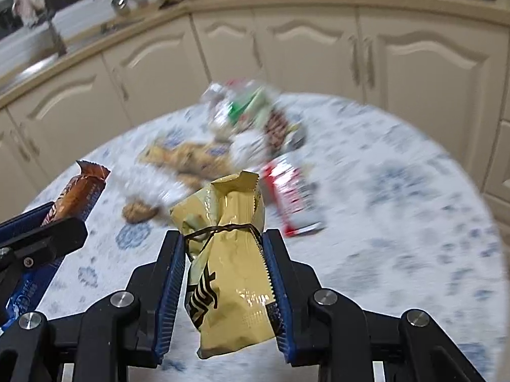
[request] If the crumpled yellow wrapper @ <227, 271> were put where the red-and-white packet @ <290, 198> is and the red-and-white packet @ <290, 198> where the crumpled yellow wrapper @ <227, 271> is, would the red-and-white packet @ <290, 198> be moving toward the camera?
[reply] Yes.
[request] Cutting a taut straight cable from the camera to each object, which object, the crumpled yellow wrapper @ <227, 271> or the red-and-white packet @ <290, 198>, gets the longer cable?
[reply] The red-and-white packet.
